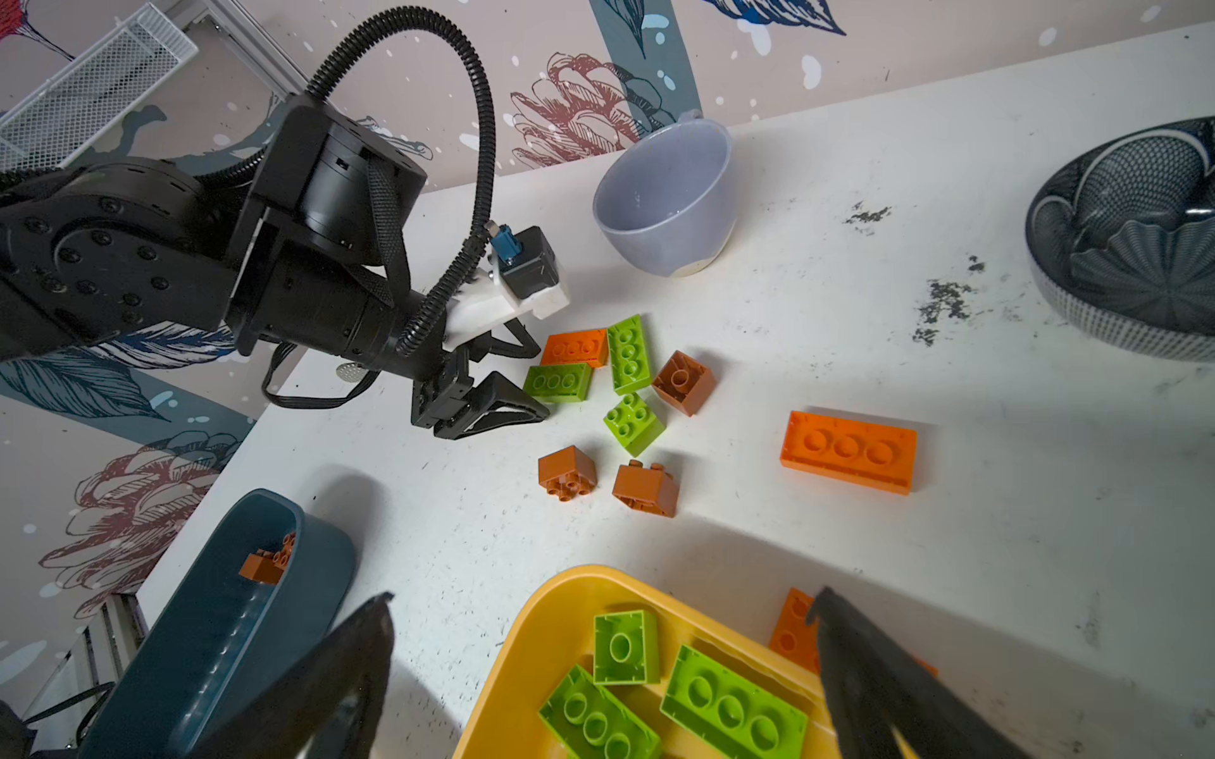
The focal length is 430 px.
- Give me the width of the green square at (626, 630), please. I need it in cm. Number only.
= 3.5
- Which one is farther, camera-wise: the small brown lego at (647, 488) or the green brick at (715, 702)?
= small brown lego
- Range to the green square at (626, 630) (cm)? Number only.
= 23.9
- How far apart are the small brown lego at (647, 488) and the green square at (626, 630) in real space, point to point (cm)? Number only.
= 7.4
